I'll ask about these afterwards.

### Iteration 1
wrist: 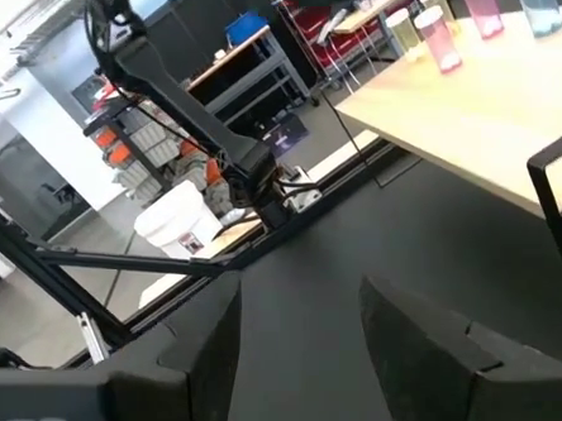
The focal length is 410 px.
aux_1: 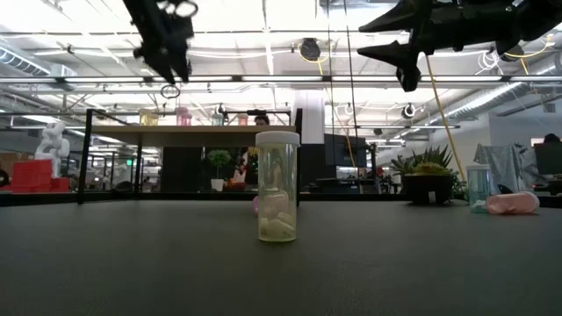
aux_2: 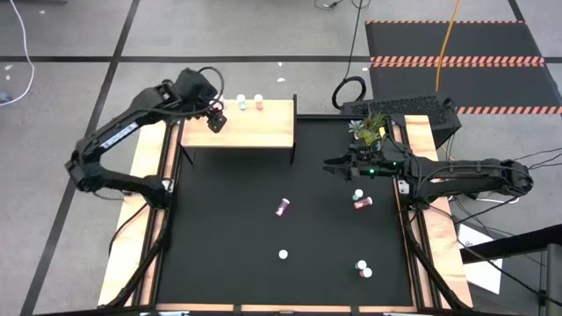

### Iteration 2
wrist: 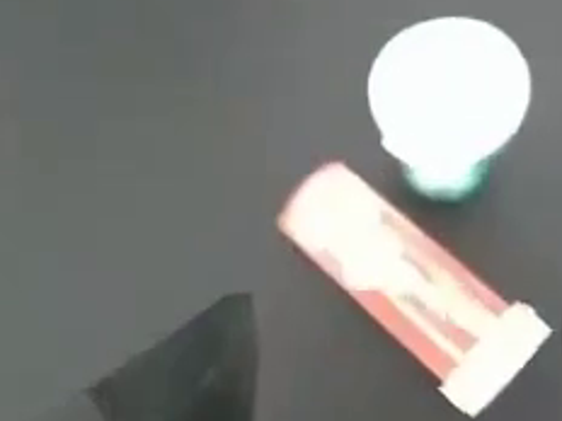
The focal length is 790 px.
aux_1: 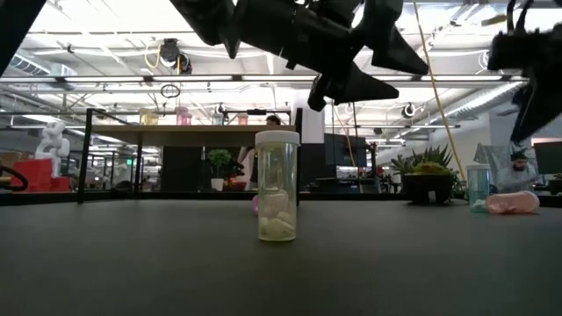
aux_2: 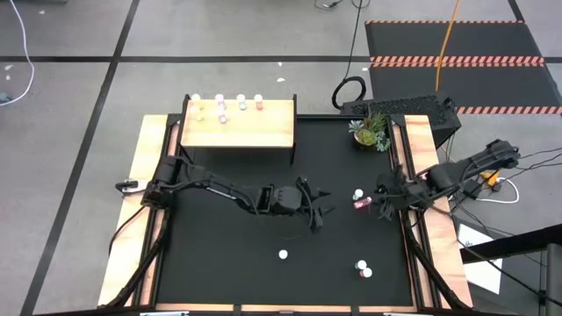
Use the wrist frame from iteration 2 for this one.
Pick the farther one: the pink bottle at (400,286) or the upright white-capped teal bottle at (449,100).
The pink bottle

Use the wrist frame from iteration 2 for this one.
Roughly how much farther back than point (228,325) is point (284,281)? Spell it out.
One hundred twelve millimetres

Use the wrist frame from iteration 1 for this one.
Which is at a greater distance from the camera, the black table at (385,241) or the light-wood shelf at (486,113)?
The black table

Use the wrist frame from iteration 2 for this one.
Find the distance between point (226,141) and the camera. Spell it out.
Two hundred twelve millimetres

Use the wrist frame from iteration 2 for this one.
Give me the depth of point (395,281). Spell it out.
One hundred eighty-one millimetres

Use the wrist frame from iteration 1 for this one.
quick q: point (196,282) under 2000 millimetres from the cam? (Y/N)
Y

